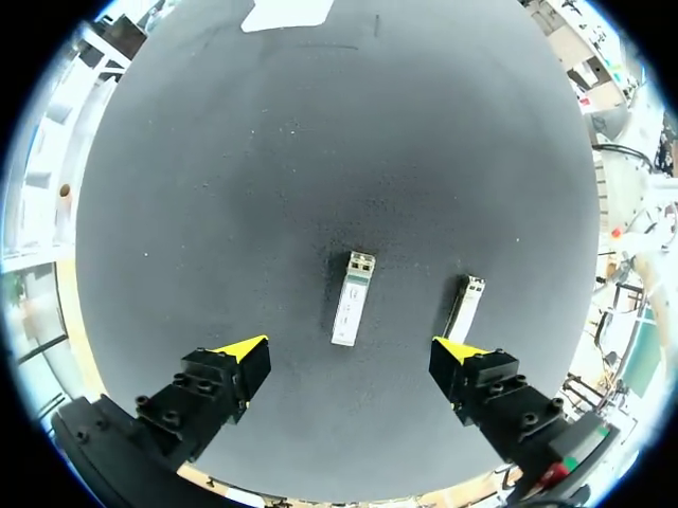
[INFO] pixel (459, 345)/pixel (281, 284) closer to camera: Pixel (459, 345)
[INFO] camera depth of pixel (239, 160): 124mm
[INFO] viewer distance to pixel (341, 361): 140mm
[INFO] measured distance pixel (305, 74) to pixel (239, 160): 81mm
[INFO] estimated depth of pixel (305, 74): 120mm
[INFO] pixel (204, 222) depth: 126mm
